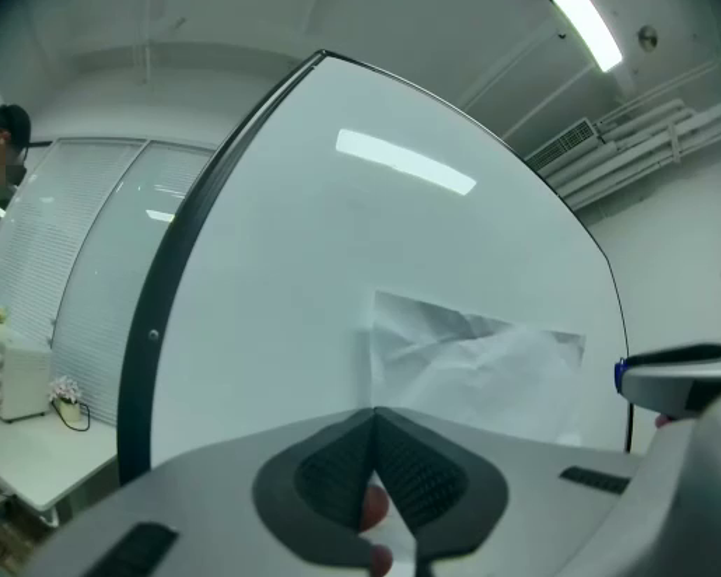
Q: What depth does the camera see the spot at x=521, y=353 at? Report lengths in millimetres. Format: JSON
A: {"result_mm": 147}
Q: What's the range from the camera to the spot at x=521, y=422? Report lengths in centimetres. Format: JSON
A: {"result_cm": 13}
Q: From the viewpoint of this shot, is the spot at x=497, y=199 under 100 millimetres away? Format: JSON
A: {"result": false}
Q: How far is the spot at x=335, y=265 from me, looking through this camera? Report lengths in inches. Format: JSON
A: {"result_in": 5}
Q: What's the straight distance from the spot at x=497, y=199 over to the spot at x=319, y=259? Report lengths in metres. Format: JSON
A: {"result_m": 0.24}
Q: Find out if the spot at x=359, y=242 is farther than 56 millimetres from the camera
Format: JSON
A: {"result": true}
